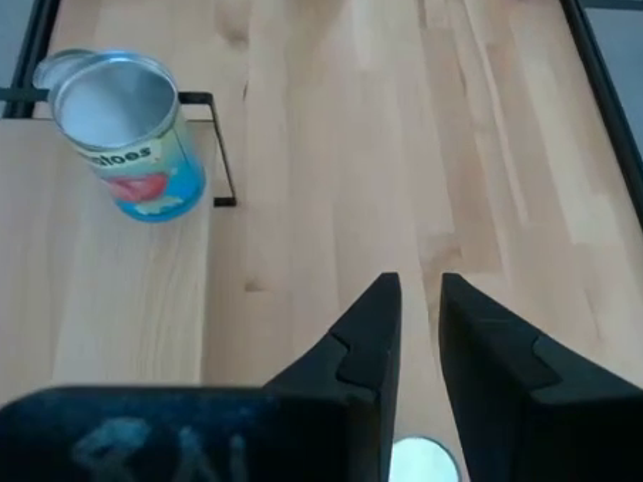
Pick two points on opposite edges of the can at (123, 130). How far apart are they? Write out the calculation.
Physical size ≈ 6.0 cm
Endpoints: (80, 154), (178, 100)
Size in pixels = √((178 - 80)² + (154 - 100)²) = 112 px
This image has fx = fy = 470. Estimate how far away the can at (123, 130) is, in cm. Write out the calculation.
Distance from the camera = focal length · physical size / size in pixels = 470 · 6.0 / 112 = 25.2 cm
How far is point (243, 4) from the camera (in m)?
0.634
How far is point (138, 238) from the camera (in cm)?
32.8
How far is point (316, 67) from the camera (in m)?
0.607
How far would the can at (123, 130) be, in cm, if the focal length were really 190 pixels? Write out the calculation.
Distance from the camera = focal length · physical size / size in pixels = 190 · 6.0 / 112 = 10.2 cm
